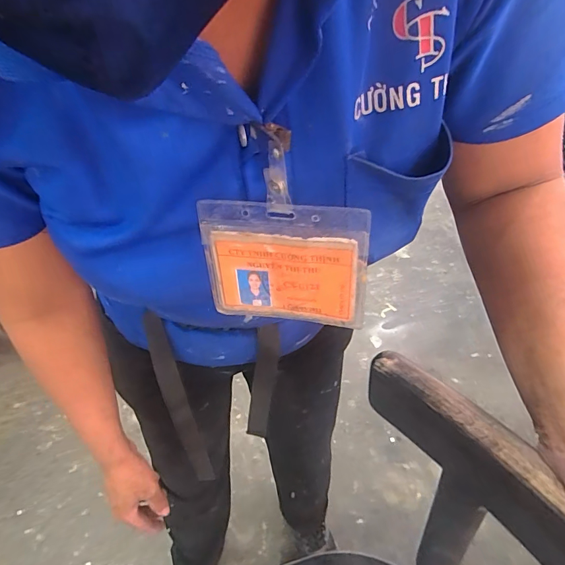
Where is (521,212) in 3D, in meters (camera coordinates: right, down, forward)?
(0.175, -0.051, 0.285)

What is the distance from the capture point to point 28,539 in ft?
3.282

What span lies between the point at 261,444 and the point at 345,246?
1075 millimetres

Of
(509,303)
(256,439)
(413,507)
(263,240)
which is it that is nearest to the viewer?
(263,240)

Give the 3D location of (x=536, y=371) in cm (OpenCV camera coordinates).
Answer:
(15.9, 5.6, 24.2)

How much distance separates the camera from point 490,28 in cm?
20.1

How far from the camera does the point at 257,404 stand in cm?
44.6

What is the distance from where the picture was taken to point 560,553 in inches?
8.65

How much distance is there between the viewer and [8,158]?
0.619 feet

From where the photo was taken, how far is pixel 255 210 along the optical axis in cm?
22.2

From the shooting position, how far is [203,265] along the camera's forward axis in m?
0.255

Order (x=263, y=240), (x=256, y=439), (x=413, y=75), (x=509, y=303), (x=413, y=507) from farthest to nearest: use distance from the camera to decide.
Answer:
(x=256, y=439) → (x=413, y=507) → (x=509, y=303) → (x=263, y=240) → (x=413, y=75)

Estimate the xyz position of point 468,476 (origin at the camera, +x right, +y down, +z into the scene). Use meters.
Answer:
(0.127, 0.133, 0.265)

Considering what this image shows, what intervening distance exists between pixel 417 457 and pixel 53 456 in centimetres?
106.7

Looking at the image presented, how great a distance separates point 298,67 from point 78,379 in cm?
34.7

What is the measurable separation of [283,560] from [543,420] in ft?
3.059

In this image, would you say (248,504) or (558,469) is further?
(248,504)

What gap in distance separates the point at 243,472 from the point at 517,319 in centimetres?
101.5

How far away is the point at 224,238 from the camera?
0.781 feet

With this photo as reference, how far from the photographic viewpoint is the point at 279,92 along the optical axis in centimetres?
19.2

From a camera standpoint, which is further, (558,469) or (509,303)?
(509,303)

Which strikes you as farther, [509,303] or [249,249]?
[509,303]

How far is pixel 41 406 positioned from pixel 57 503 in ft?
1.220
